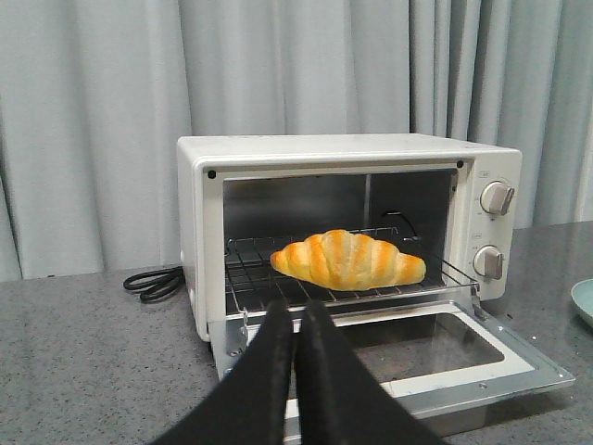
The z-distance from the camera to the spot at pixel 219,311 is 17.8 inches.
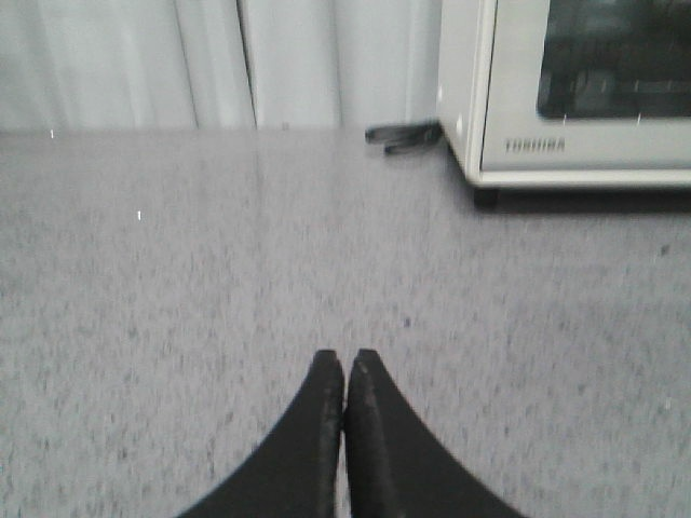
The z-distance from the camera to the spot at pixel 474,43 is 14.1 inches.
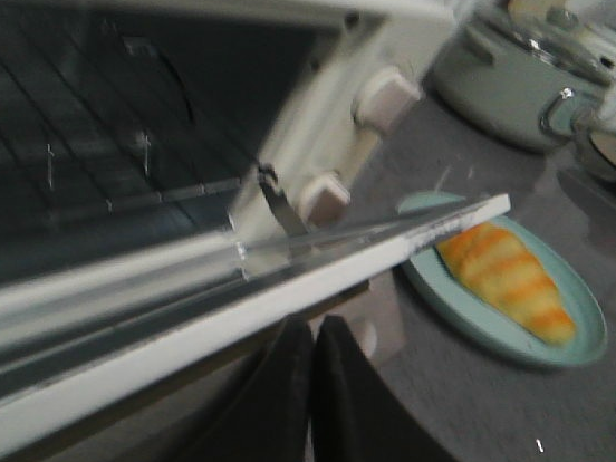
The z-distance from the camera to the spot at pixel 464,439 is 12.7 inches.
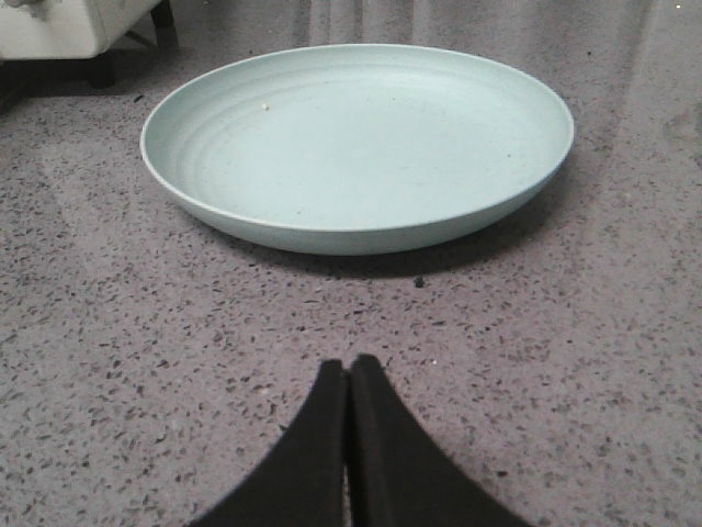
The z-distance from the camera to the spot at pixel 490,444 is 5.9 inches.
